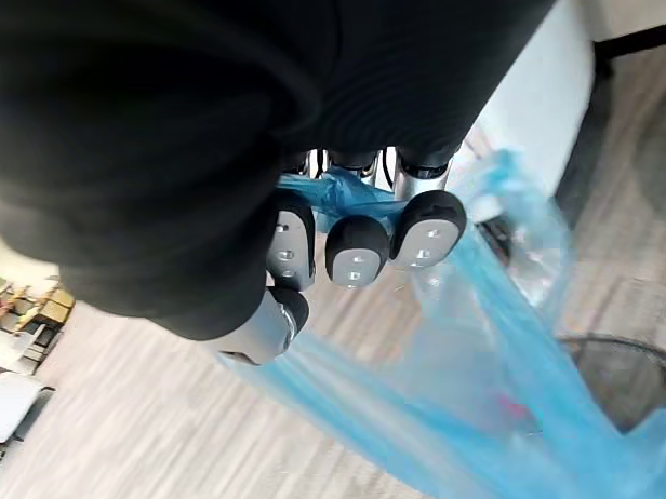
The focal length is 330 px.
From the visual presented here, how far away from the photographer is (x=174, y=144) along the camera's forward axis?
43mm

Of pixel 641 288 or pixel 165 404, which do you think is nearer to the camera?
pixel 641 288

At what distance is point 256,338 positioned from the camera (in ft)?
0.288

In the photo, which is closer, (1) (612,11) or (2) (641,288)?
(2) (641,288)

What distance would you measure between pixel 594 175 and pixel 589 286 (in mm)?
260

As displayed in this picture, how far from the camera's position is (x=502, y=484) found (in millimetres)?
242

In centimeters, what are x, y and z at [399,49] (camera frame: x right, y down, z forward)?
(0.9, -2.9, 4.8)

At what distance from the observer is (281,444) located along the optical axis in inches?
32.31

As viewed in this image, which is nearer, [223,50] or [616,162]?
[223,50]

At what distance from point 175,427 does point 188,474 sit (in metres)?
0.248

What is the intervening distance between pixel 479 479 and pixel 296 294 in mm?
232

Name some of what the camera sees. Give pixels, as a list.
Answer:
- blue plastic bag (481, 363)

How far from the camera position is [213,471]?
0.920 m

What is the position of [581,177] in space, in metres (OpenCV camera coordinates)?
(0.522, -0.150, 0.712)

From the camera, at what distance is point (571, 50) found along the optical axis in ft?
1.998

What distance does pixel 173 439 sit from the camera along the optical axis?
114.2 cm

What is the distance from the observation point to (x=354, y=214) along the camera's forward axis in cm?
10.7

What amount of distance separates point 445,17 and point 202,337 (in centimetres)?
7.5
